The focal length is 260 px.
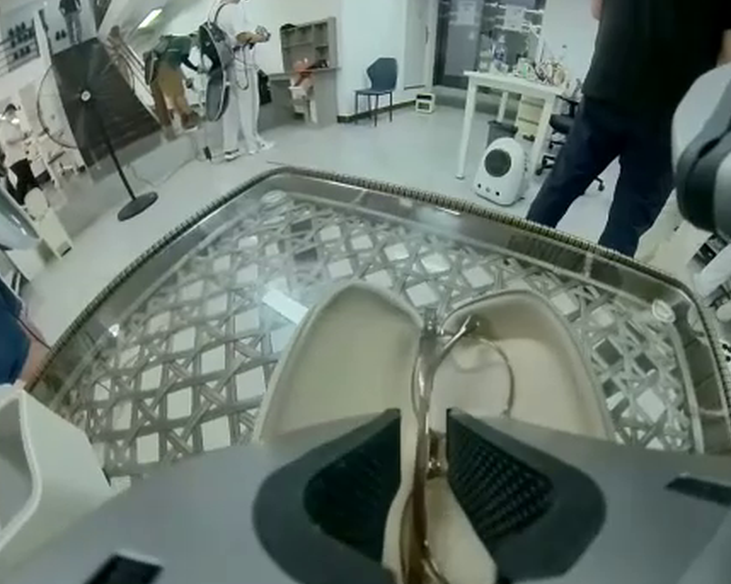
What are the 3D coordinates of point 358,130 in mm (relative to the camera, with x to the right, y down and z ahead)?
(-136, -1885, 2708)

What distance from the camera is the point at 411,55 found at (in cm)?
306.8

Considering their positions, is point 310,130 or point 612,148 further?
point 310,130

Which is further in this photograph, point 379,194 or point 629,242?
point 629,242

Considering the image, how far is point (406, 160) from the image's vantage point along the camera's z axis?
2027 millimetres

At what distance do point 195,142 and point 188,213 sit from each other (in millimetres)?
1525

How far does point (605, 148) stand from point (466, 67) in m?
4.581

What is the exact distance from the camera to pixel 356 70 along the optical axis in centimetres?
259.8

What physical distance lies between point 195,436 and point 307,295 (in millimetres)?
134

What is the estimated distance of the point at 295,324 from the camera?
20.1 centimetres

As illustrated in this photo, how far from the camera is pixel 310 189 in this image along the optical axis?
0.343 metres

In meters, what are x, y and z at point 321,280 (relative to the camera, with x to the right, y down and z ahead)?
(-0.040, -0.011, 0.231)

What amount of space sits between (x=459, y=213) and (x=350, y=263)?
0.142 meters

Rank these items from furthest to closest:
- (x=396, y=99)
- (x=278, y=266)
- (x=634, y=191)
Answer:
1. (x=396, y=99)
2. (x=634, y=191)
3. (x=278, y=266)

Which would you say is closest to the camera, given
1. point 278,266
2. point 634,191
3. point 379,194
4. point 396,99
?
point 278,266

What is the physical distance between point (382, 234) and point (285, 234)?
10.7cm

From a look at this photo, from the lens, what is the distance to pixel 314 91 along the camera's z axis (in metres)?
2.517

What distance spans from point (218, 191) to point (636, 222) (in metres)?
2.517

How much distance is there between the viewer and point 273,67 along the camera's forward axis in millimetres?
2842

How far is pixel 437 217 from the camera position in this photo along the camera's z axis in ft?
0.915

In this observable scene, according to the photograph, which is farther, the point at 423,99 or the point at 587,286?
the point at 423,99

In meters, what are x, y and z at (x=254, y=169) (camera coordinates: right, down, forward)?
(-1.022, -1.080, 2.139)

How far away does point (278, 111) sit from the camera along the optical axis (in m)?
3.057
